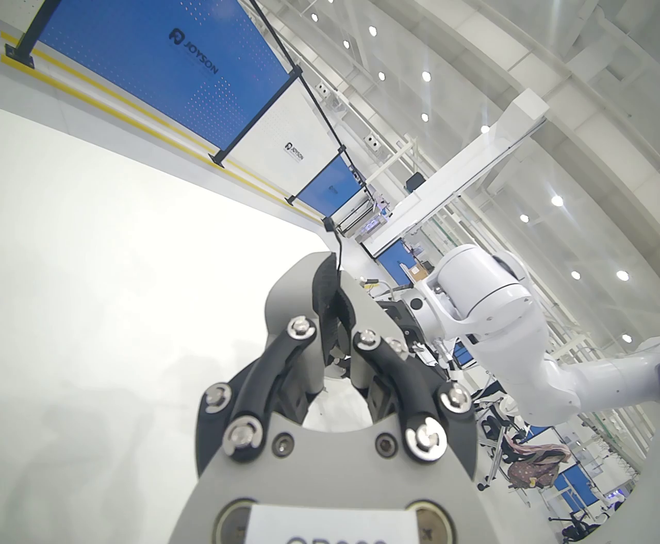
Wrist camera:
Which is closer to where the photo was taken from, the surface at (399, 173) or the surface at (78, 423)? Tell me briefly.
It looks like the surface at (78, 423) is nearer.
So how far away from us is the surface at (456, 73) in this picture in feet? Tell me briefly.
It's roughly 14.4ft from the lens.
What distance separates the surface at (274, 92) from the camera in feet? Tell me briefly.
I'd estimate 7.0ft.
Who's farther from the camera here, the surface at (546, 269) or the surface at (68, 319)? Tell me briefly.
The surface at (546, 269) is further.
